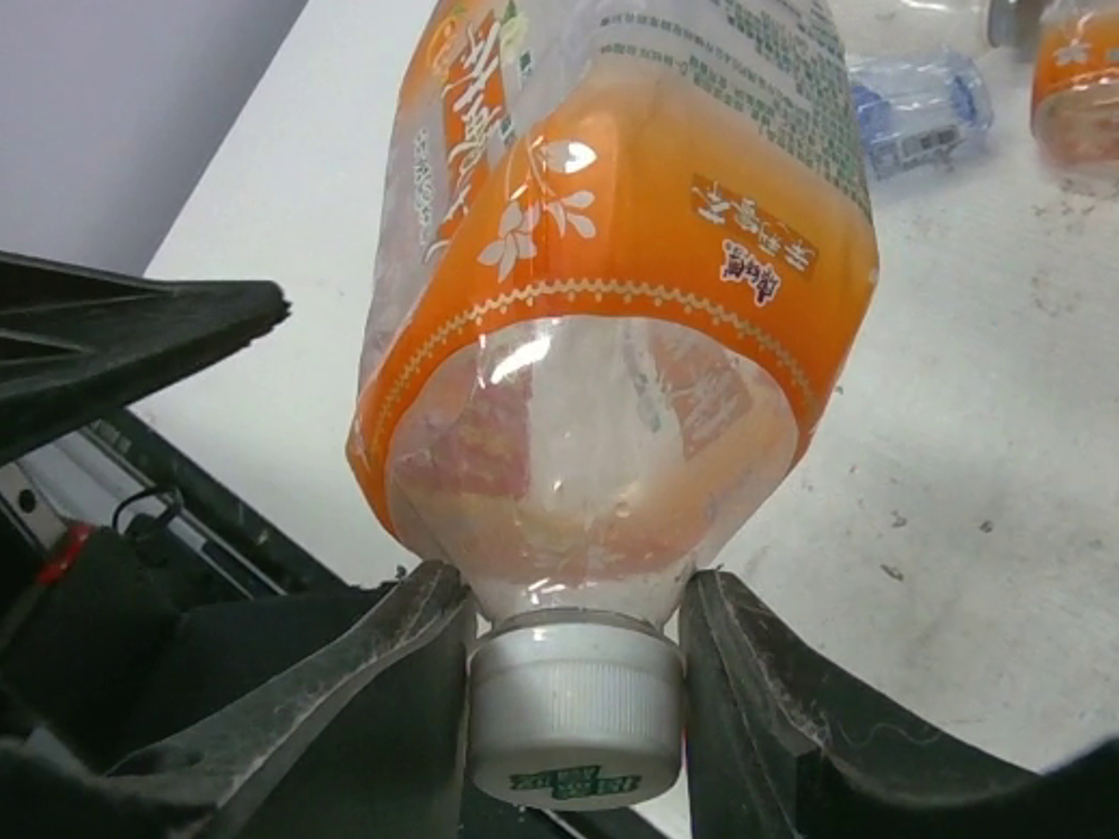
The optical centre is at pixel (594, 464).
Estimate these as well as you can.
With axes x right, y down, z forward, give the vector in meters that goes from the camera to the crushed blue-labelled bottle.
0.158, -0.179, 0.450
